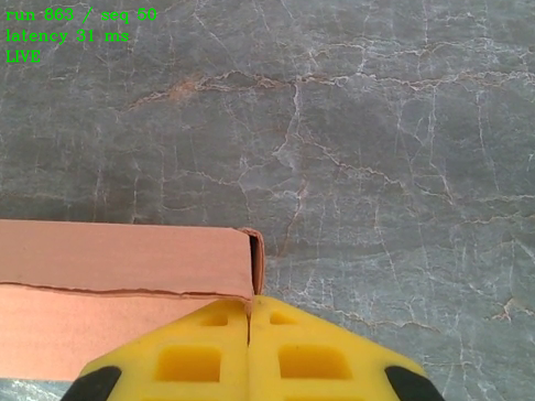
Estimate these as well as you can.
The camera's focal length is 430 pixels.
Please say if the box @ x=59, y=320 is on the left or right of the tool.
left
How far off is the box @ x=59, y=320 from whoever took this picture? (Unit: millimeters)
100 mm
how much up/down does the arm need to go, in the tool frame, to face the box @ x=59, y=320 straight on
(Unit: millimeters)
down by 6 mm
